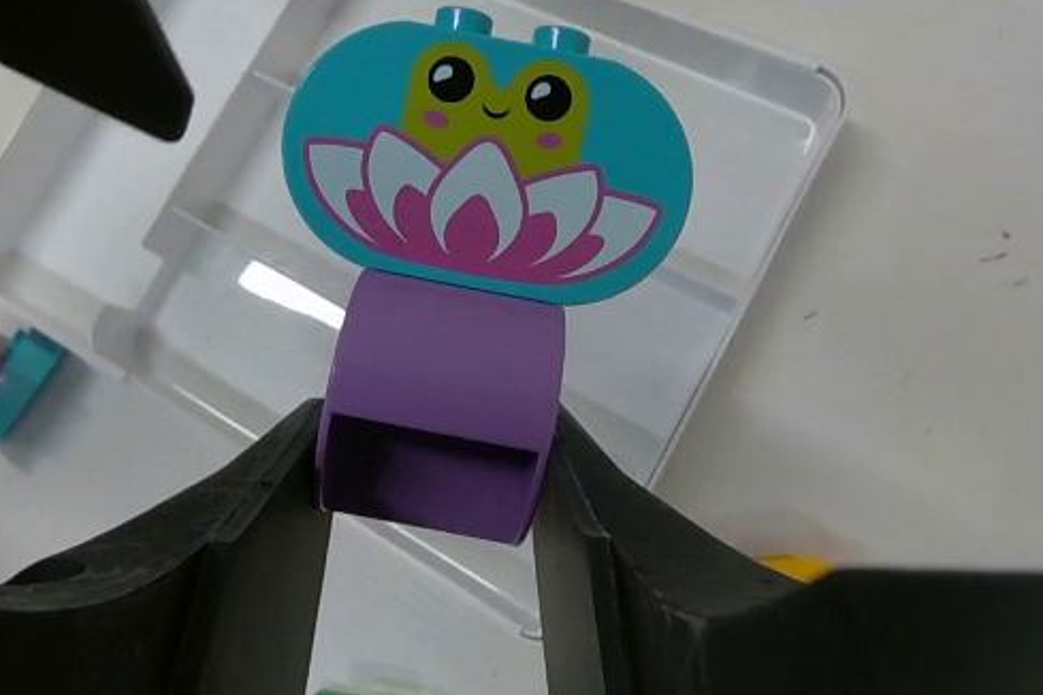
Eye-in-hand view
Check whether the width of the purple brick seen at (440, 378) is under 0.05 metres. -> yes
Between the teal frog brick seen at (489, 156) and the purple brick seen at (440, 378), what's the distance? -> 0.034 metres
